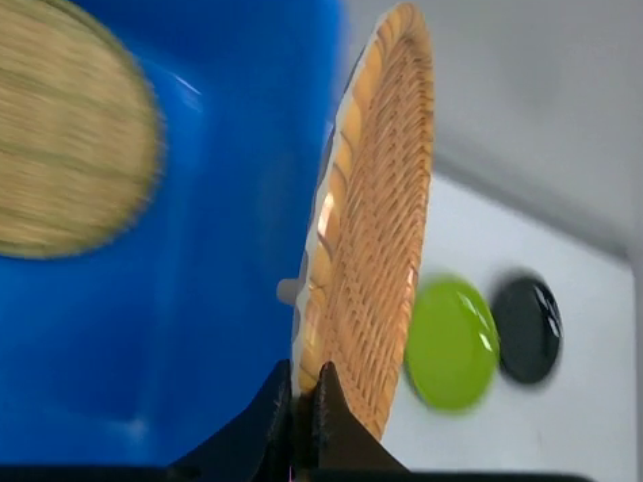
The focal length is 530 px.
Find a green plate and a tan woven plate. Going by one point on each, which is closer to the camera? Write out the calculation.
Green plate: pixel (452, 345), depth ≈ 59.1 cm
Tan woven plate: pixel (27, 121), depth ≈ 33.3 cm
Compare the depths: 33.3 < 59.1
Answer: tan woven plate
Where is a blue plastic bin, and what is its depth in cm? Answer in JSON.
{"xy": [113, 355], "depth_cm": 37.1}
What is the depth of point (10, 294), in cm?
33.5
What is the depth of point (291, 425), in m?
0.096
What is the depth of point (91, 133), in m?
0.355
